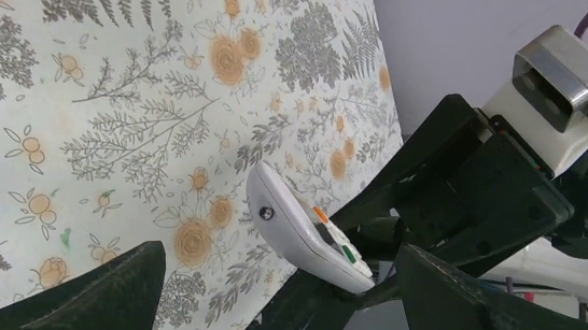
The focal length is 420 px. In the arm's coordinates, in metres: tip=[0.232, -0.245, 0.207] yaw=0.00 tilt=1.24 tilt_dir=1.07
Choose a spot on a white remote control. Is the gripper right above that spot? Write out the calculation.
White remote control: at (296, 229)
Going straight down, the gripper lands at: (36, 248)
Gap right in the image ≈ 0.011 m
Gap up in the image ≈ 0.008 m
Image right, in the arm's axes = (cos(yaw), sin(yaw)) = (cos(0.00), sin(0.00)) = (1.000, 0.000)
Image up, in the arm's axes = (-sin(yaw), cos(yaw)) = (0.000, 1.000)
Move = gap right × image right + gap up × image up = 0.011 × (1.000, 0.000) + 0.008 × (0.000, 1.000) = (0.011, 0.008) m
New position = tip + move = (0.232, -0.245) + (0.011, 0.008) = (0.243, -0.237) m
Length of the move = √(0.011² + 0.008²) = 0.014 m
Lined up (within 0.02 m)? 0.014 < 0.02, so yes
